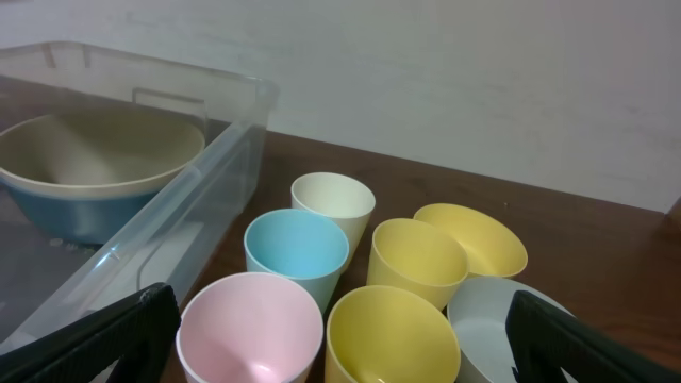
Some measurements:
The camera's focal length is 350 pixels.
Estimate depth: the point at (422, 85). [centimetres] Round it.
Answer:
Maybe 55 centimetres.
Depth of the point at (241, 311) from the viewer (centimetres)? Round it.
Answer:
22 centimetres from the camera.
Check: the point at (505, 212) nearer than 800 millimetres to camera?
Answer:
Yes.
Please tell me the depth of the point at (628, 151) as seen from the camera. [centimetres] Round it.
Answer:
The point at (628, 151) sits about 56 centimetres away.
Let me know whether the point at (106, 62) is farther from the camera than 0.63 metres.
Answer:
No.
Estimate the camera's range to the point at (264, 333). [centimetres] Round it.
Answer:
It's roughly 24 centimetres from the lens.
